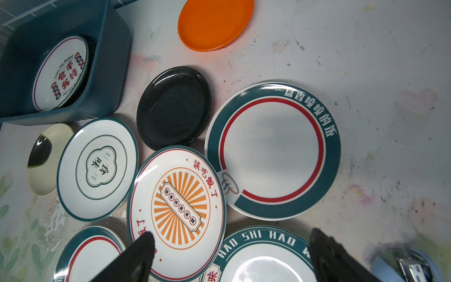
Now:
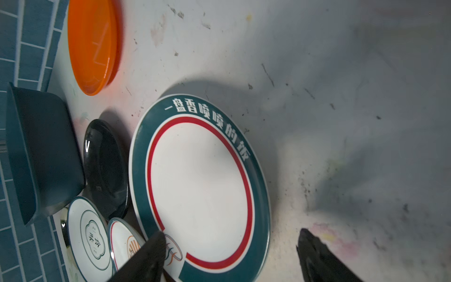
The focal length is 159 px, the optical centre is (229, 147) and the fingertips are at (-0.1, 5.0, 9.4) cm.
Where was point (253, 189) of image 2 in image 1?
[327, 156]
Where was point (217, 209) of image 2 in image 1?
[287, 164]
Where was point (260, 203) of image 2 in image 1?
[329, 166]
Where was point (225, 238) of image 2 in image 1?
[284, 183]
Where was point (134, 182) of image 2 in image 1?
[213, 126]
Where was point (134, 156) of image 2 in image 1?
[224, 108]
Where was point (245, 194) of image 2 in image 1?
[317, 158]
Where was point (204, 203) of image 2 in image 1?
[275, 158]
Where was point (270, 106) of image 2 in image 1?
[345, 117]
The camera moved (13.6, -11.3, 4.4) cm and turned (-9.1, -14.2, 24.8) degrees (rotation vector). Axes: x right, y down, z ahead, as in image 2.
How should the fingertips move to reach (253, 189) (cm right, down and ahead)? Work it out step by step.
Same point in image 1: (327, 156)
Lens distortion: small
Corrected for the turn = (327, 156) rotated by (9.1, 14.2, -24.8) degrees = (382, 68)
Shift in x = 382 - 253 = 129 px
Pixels from centre = 382 - 229 = 153 px
Depth = (focal length * move right - pixels from centre * move ahead) / shift = (159 * 13.6 - 153 * 4.4) / 129 = (2162.4 - 673.2) / 129 = 1489.2 / 129 = 11.5 cm
Right of the camera: about 1.8 cm
Down from the camera: about 2.9 cm
Offset = (right, down, depth) - fingertips = (1.8, 2.9, 11.5) - (-0.1, 5.0, 9.4) = (1.9, -2.1, 2.1) cm
Between the fingers? no
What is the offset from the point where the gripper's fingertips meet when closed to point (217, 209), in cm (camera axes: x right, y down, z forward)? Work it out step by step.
Same point in image 1: (287, 164)
Lens distortion: small
Corrected for the turn = (287, 164) rotated by (9.1, 14.2, -24.8) degrees = (333, 101)
Shift in x = 333 - 217 = 116 px
Pixels from centre = 333 - 229 = 104 px
Depth = (focal length * move right - pixels from centre * move ahead) / shift = (159 * 13.6 - 104 * 4.4) / 116 = (2162.4 - 457.6) / 116 = 1704.8 / 116 = 14.7 cm
Right of the camera: about -1.0 cm
Down from the camera: about 5.4 cm
Offset = (right, down, depth) - fingertips = (-1.0, 5.4, 14.7) - (-0.1, 5.0, 9.4) = (-0.9, 0.4, 5.3) cm
Between the fingers? no
